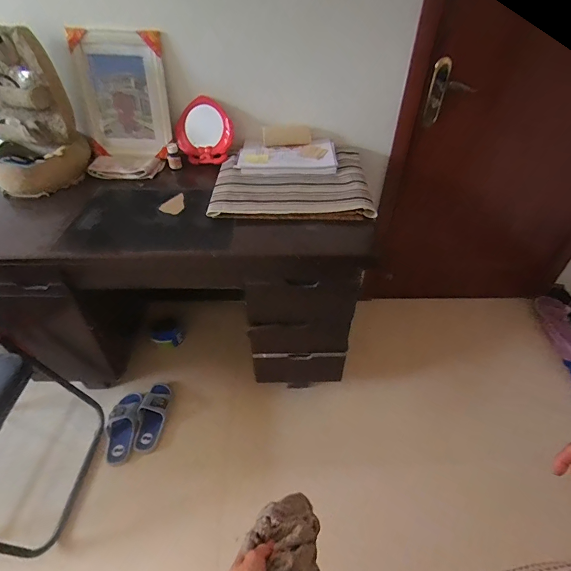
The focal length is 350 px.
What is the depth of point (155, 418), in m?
1.28
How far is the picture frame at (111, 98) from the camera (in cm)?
107.9
